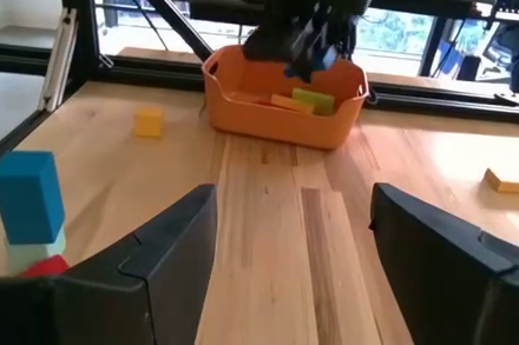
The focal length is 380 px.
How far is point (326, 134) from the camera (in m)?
0.47
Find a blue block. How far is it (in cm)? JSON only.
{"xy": [23, 174], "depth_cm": 24.2}
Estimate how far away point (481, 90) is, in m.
0.69
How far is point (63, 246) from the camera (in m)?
0.30
